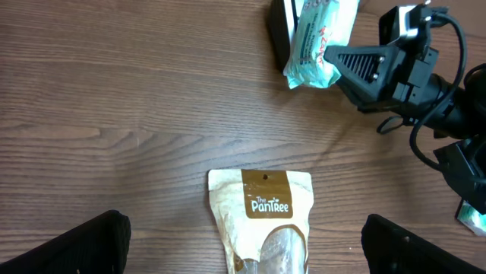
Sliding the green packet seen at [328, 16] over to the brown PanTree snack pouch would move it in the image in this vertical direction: down.
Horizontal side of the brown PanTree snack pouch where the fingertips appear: left
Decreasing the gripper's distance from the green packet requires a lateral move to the right.
